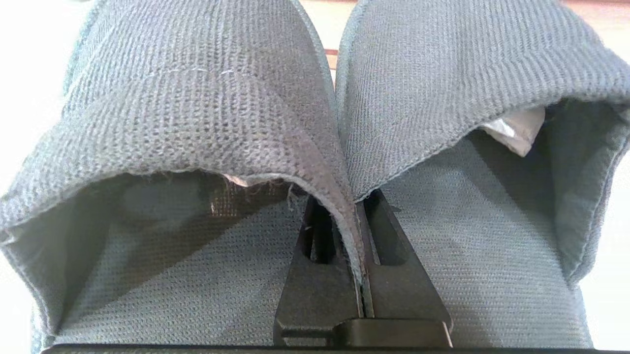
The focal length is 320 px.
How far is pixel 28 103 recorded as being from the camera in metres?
0.579

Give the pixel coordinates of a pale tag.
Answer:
(512, 130)

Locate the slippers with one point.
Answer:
(206, 123)
